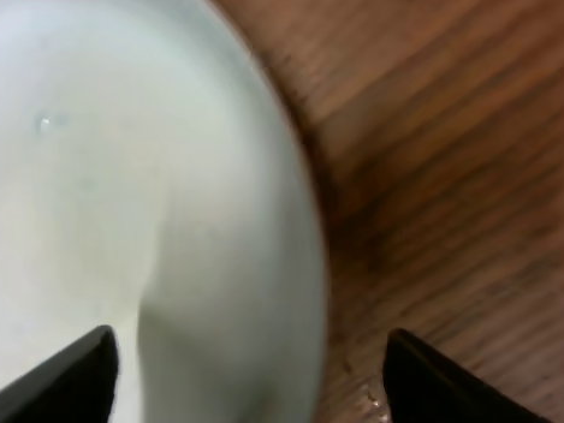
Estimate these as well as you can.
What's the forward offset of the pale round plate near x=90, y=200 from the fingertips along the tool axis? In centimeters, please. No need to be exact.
About 4 centimeters

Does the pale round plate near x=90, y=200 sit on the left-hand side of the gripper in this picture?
Yes

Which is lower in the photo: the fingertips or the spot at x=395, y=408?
The spot at x=395, y=408

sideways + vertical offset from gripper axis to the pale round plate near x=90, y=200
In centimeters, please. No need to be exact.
Left 5 centimeters, up 2 centimeters

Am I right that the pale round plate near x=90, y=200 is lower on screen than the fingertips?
No

